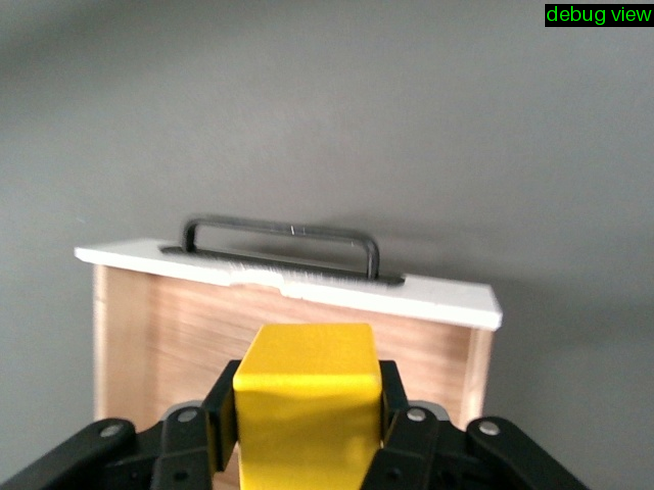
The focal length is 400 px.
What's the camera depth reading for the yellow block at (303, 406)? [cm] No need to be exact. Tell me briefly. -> Somewhere near 12 cm.
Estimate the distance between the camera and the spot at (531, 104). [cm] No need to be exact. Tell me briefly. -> Roughly 36 cm from the viewpoint.
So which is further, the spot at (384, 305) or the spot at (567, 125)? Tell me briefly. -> Looks like the spot at (567, 125).
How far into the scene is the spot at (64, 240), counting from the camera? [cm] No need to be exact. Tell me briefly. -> I'd say 55 cm.
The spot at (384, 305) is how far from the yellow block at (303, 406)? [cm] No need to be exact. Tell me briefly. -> Roughly 15 cm.
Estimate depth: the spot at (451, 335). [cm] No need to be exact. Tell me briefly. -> That's 33 cm.
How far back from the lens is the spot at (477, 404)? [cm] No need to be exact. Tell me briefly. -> It's 29 cm away.
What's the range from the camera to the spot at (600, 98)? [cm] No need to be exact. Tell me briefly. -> 34 cm, roughly.
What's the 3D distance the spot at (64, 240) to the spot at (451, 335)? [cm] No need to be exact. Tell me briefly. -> Close to 53 cm.
